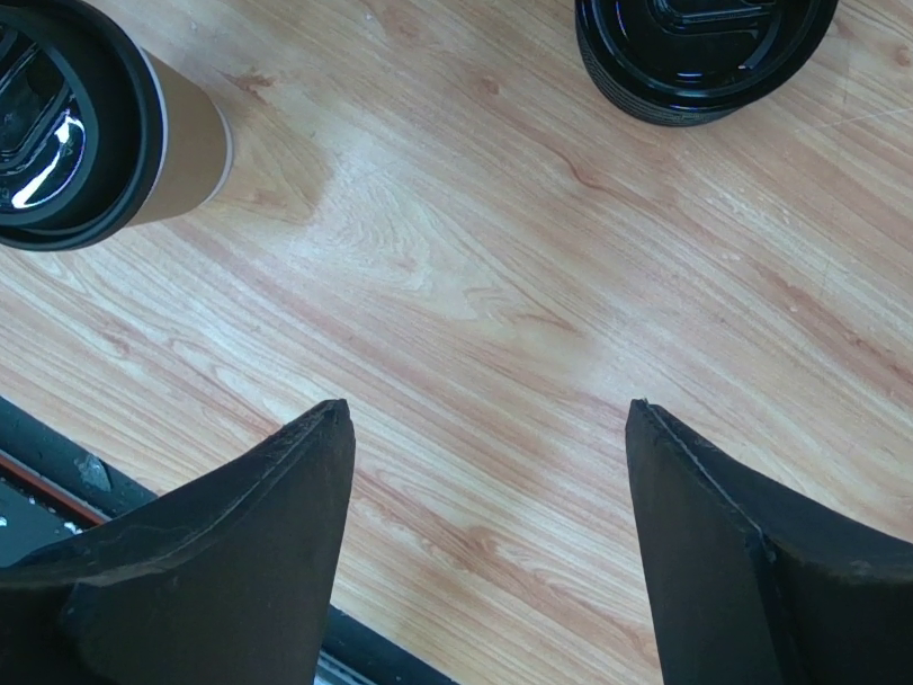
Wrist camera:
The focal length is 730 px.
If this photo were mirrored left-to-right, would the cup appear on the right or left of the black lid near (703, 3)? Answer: Right
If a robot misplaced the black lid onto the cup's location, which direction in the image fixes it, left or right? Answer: Right
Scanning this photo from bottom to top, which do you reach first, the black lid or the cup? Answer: The cup
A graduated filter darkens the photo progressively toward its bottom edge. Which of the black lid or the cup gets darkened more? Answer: The cup
